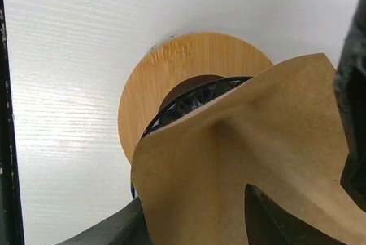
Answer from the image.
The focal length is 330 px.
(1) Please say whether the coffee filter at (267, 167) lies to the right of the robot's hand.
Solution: Yes
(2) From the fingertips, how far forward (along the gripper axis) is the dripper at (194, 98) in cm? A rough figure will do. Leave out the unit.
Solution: 2
